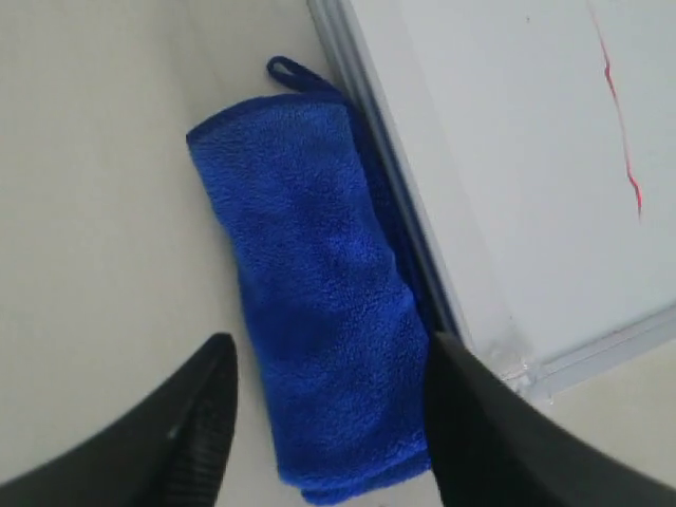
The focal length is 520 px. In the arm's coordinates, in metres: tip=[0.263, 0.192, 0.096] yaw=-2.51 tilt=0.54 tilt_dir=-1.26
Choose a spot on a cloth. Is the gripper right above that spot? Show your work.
Cloth: at (336, 330)
Going straight down, the gripper lands at: (294, 349)
Gap right in the picture ≈ 0.014 m
Gap up in the picture ≈ 0.007 m
Picture right, in the arm's axes = (cos(yaw), sin(yaw)) = (cos(-2.51), sin(-2.51)) = (-0.807, -0.590)
Picture up, in the arm's axes = (-sin(yaw), cos(yaw)) = (0.590, -0.807)
Move = gap right · picture right + gap up · picture up = 0.014 · (-0.807, -0.590) + 0.007 · (0.590, -0.807) = (-0.007, -0.014) m
New position = tip + move = (0.263, 0.192) + (-0.007, -0.014) = (0.256, 0.178) m
Distance to move = √((-0.007)² + (-0.014)²) = 0.016 m
Lined up (within 0.02 m)? 0.016 < 0.02, so yes
